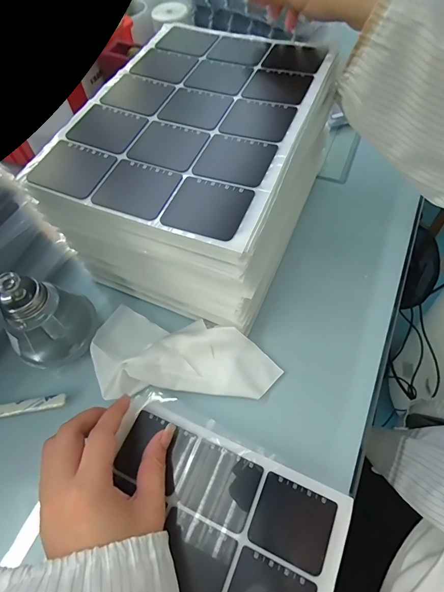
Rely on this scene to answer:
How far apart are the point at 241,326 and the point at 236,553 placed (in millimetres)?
177

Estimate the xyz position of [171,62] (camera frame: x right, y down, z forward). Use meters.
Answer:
(-0.053, -0.244, 0.361)

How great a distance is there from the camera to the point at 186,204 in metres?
0.253

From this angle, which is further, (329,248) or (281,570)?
(329,248)

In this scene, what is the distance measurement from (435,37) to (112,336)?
0.379 m

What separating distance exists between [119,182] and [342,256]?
0.342 m

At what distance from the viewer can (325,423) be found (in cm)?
32.0

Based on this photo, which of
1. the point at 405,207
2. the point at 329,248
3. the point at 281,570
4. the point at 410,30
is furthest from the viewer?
the point at 329,248

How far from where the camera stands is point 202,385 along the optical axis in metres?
0.325

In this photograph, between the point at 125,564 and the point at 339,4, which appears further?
the point at 339,4

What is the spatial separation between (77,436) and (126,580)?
0.095 meters

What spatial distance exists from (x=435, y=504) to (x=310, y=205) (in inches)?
14.40

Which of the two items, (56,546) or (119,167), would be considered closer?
(56,546)

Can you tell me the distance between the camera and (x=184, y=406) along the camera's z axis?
1.014ft

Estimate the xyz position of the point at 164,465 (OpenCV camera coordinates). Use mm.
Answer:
(-44, 128, 261)

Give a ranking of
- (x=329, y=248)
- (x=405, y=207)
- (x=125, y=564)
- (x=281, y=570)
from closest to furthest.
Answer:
1. (x=125, y=564)
2. (x=281, y=570)
3. (x=405, y=207)
4. (x=329, y=248)

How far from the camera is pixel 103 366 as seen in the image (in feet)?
1.100

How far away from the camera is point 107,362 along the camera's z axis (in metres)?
0.337

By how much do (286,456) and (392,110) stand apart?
0.318 m

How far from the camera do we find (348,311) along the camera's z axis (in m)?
0.415

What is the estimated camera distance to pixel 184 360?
0.330 metres

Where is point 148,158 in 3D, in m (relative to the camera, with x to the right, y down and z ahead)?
(-0.059, -0.111, 0.278)

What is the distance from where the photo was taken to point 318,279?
50.9cm
